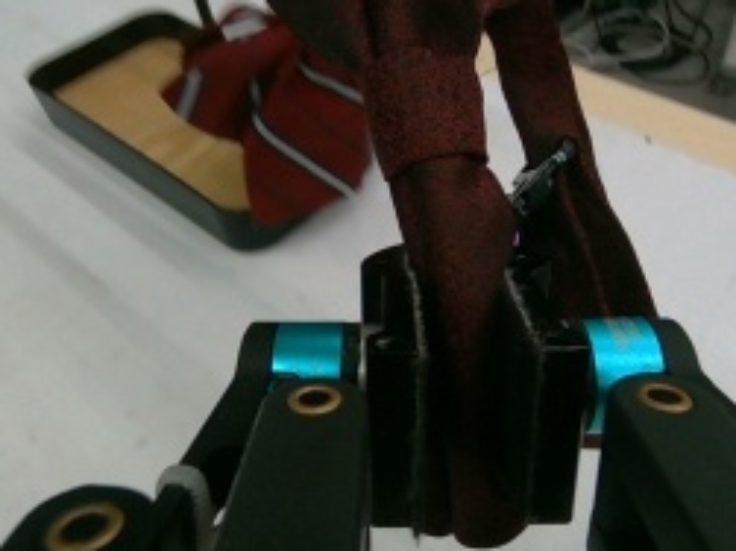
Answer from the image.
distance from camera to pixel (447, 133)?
Approx. 8.7 centimetres
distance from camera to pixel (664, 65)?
Approx. 148.0 centimetres
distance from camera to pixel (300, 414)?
Approx. 6.8 centimetres
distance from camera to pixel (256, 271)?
Approx. 29.8 centimetres
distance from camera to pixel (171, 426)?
Approx. 25.0 centimetres
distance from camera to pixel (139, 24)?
Approx. 41.0 centimetres
